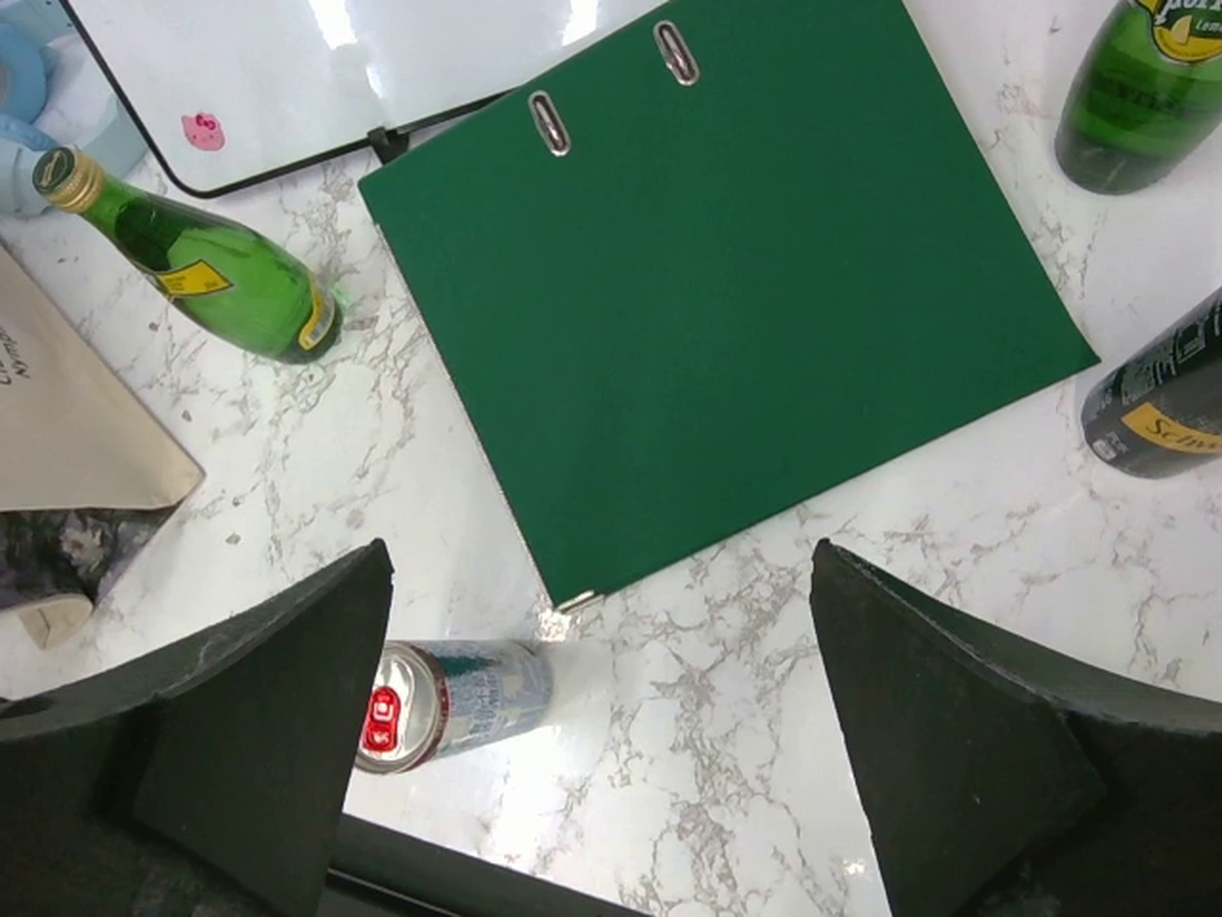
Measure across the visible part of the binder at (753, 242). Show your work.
Actual span ≈ 31.1 cm
Opposite edges: (455, 384), (973, 139)
Apparent span = √((973 − 455)² + (384 − 139)²) = 573 px
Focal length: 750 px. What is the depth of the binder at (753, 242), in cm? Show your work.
Distance from the camera = focal length × actual span ÷ apparent span = 750 × 31.1 ÷ 573 = 40.7 cm
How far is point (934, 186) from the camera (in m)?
0.393
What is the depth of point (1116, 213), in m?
0.396
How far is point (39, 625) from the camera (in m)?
0.511
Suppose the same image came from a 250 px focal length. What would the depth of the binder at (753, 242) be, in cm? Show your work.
Distance from the camera = focal length × actual span ÷ apparent span = 250 × 31.1 ÷ 573 = 13.6 cm
